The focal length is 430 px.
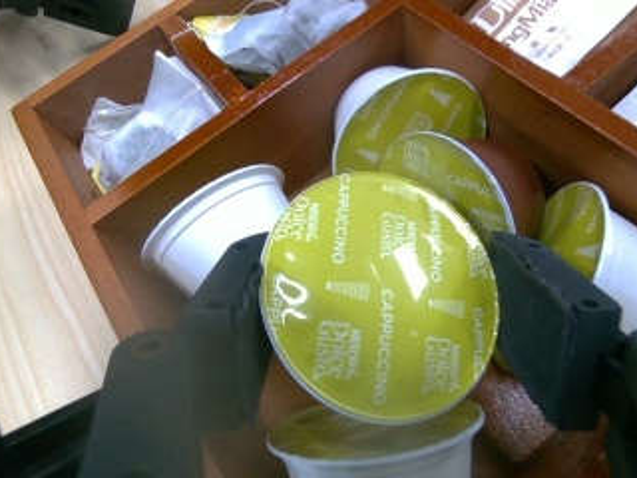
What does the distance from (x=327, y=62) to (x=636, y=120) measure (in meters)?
0.09

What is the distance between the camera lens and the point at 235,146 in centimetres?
14.2

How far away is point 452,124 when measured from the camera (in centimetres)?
13.7

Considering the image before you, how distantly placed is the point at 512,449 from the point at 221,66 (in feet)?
0.50

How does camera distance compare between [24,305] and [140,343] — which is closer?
[140,343]

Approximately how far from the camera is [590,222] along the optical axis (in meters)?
0.10

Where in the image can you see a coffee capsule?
(379,293)

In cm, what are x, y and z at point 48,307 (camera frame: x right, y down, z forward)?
(-11.2, 2.9, 18.6)

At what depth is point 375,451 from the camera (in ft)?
0.24

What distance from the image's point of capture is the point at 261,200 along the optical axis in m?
0.13

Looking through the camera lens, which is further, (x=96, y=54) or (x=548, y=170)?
(x=96, y=54)

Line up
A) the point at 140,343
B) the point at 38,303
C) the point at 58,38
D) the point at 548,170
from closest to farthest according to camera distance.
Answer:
1. the point at 140,343
2. the point at 548,170
3. the point at 38,303
4. the point at 58,38

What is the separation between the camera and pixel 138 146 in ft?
0.53

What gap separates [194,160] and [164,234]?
0.082 ft

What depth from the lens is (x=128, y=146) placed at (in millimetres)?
163

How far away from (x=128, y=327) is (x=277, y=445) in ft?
0.17

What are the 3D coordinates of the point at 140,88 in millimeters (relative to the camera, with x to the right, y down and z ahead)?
(-70, -59, 175)

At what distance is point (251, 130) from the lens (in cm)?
14.2
